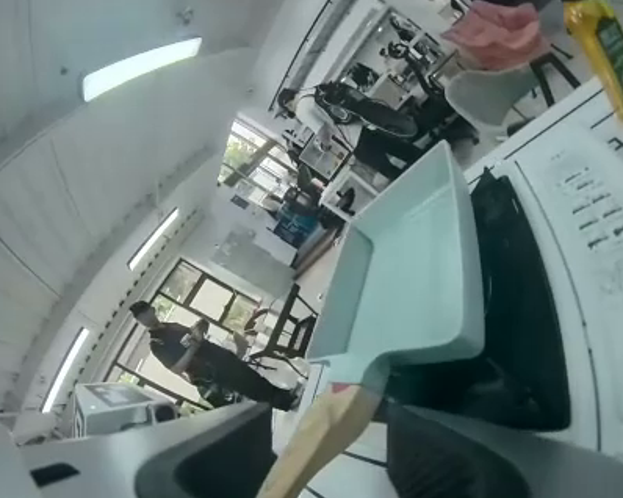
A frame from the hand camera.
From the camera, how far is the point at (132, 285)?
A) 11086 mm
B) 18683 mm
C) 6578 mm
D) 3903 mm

D

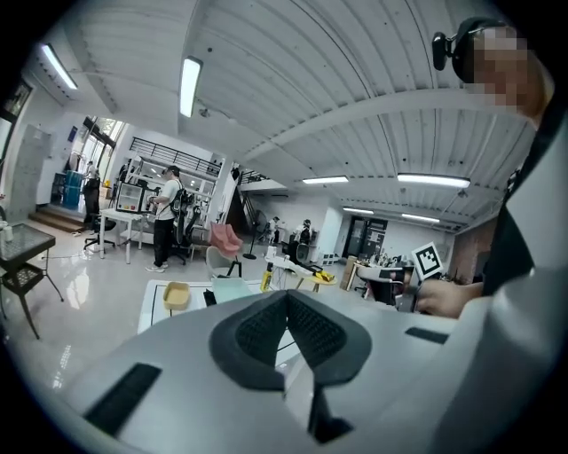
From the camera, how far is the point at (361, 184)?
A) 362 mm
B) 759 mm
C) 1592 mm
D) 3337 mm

D

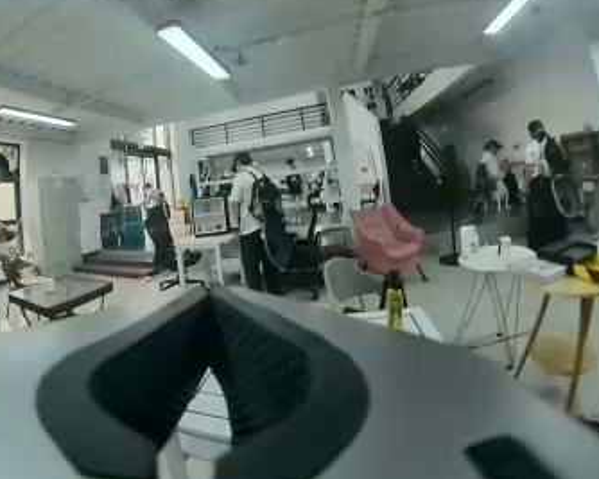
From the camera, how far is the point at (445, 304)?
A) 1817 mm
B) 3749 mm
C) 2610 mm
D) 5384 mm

C

